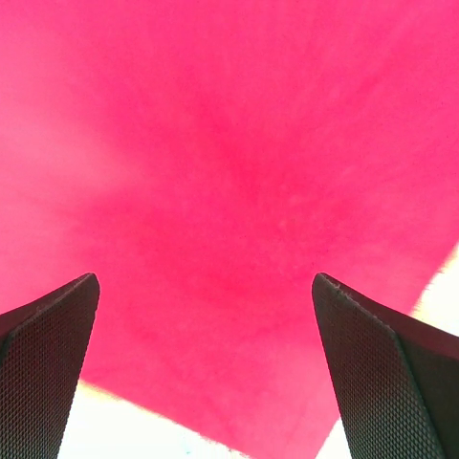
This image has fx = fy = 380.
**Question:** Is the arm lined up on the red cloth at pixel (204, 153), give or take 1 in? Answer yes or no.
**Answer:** yes

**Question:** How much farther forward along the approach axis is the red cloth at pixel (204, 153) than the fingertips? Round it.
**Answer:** about 4 in

